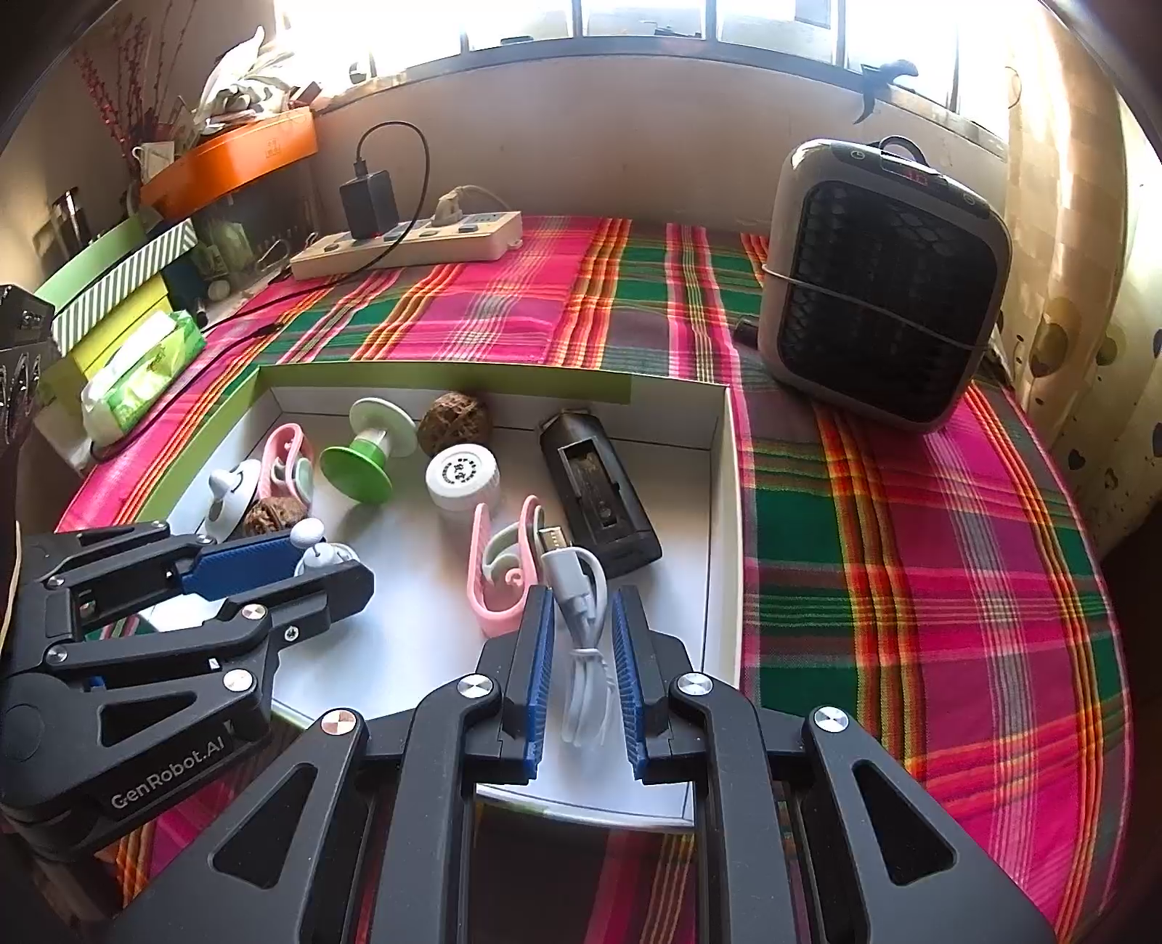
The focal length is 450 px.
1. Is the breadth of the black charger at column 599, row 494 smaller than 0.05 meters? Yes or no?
yes
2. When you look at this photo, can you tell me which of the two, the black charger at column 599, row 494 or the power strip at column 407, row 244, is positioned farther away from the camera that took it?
power strip
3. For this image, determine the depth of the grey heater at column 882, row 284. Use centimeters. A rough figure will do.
14
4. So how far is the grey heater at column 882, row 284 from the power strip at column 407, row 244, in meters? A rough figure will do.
0.37
